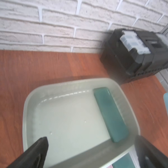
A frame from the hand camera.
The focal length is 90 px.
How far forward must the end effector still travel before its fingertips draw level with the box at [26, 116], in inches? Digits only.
4.9

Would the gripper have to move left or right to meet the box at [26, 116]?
left

